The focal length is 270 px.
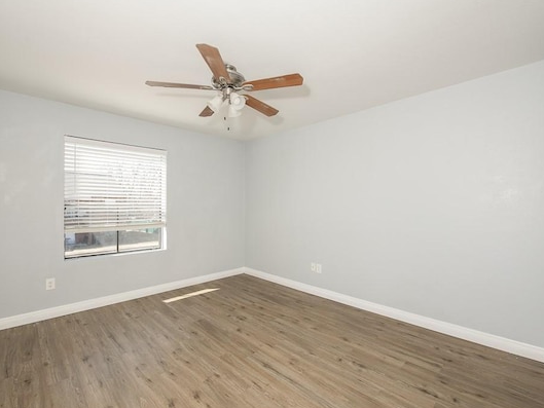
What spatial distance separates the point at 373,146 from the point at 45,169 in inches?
156

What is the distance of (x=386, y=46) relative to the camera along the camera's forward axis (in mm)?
2073

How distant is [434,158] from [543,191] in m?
0.90

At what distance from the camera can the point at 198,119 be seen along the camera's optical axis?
382 cm

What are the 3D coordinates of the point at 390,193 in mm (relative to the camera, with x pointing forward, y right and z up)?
(3208, 1418, 124)

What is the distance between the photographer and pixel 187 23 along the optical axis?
1.80m

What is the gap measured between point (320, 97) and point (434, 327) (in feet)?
9.17

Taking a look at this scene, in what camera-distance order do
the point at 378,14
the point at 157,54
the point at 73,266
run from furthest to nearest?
the point at 73,266
the point at 157,54
the point at 378,14

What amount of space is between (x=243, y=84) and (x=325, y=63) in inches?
31.5

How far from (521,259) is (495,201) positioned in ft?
1.78

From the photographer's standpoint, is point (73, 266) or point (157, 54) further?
point (73, 266)

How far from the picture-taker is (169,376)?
2.09 m

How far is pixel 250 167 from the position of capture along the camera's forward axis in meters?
5.08

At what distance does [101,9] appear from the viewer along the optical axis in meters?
1.68

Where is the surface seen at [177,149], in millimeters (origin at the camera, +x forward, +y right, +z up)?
(4268, -1522, 877)

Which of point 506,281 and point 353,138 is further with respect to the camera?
point 353,138

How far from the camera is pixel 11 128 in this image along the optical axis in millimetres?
2895

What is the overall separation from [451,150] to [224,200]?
3504 mm

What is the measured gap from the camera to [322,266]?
392 centimetres

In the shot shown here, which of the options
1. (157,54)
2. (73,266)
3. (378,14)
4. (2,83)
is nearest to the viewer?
(378,14)

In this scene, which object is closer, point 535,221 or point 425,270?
point 535,221

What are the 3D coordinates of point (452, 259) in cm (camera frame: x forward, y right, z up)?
(274, 185, -57)

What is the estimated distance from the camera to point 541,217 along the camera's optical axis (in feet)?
7.54
